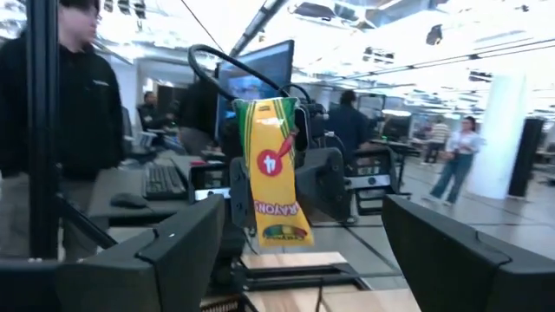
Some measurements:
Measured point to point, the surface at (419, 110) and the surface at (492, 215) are 217.7 centimetres apart.
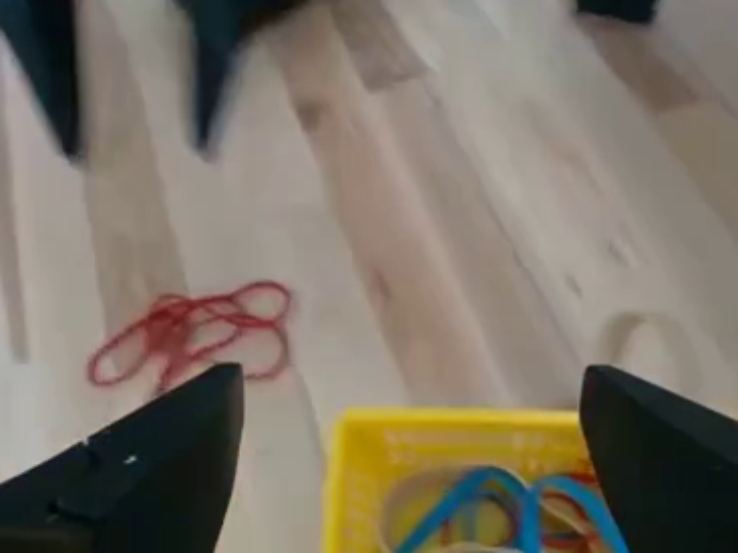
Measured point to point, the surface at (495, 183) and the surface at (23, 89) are 31.9 centimetres apart.
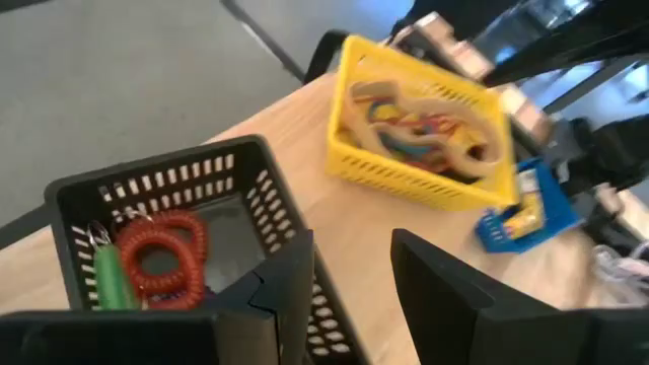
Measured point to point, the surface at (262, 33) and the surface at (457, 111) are 164.3 centimetres apart.
